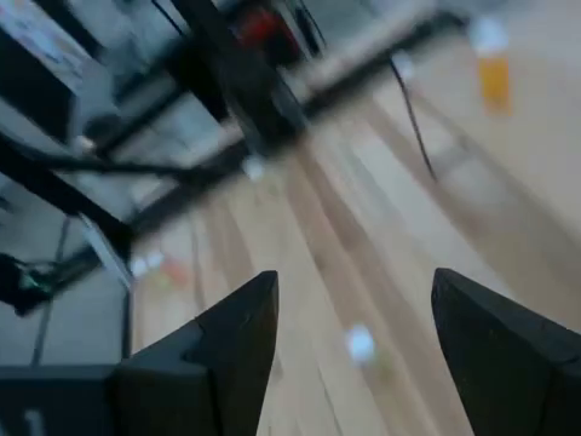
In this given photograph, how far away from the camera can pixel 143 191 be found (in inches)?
34.00

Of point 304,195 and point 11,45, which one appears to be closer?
point 304,195

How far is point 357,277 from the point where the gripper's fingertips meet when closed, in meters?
0.389

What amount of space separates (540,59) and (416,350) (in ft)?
1.007

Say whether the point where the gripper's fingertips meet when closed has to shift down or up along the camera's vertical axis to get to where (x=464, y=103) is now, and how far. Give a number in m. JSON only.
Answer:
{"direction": "up", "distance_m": 0.128}

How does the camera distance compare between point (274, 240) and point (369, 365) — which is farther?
point (274, 240)

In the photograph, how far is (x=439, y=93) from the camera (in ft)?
1.267

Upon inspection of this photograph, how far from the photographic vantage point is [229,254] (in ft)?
2.076

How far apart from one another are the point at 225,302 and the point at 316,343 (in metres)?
0.404

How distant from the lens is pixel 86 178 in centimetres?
72.5

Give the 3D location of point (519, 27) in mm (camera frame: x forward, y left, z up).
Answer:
(383, -236, 196)

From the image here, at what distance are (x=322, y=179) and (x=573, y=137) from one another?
379mm

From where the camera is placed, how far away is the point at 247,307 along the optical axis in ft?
0.263

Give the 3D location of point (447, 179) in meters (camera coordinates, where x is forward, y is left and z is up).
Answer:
(0.503, -0.208, 0.050)

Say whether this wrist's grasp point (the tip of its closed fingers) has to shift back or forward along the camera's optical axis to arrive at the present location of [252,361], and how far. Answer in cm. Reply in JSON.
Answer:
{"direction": "back", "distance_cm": 2.9}

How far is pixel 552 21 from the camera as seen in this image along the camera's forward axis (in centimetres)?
36.6

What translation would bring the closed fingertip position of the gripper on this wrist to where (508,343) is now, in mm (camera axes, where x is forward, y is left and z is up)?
(-41, -20, -3)

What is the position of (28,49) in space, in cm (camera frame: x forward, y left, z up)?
(342.2, 218.3, 141.2)

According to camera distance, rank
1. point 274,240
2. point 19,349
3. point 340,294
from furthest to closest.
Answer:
point 19,349 → point 274,240 → point 340,294

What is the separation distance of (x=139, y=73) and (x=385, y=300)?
967 millimetres

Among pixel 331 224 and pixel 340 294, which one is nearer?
pixel 340 294

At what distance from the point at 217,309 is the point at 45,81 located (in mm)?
4141

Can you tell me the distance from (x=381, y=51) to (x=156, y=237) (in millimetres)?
561

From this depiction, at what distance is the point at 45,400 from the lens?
37mm

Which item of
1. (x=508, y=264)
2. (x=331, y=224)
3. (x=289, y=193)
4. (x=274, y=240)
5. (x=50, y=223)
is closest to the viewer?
(x=508, y=264)

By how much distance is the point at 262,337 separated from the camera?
86mm

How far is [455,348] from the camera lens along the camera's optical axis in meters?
0.087
